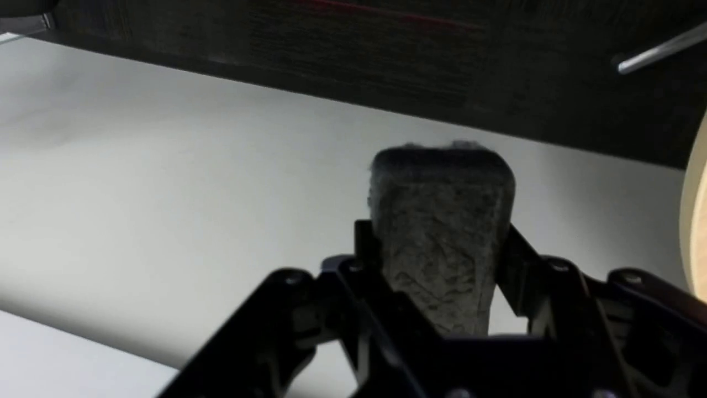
**Question:** From the camera's point of view, is pixel (632,81) more than 2 metres away?
a. Yes b. No
**Answer:** b.

**Question:** From the camera's point of view, is pixel (374,65) more than 0.78 metres away?
a. No b. Yes
**Answer:** b.

**Question:** From the camera's point of view, is pixel (631,279) more than 0.17 metres away?
a. No b. Yes
**Answer:** a.

**Question:** From the camera's point of view, is pixel (191,281) more than 0.29 metres away?
a. No b. Yes
**Answer:** b.

**Question:** From the camera's point of view, is pixel (24,33) more than 3 metres away?
a. Yes b. No
**Answer:** b.

**Question:** From the camera's point of view, is pixel (562,247) more than 0.3 metres away?
a. No b. Yes
**Answer:** b.

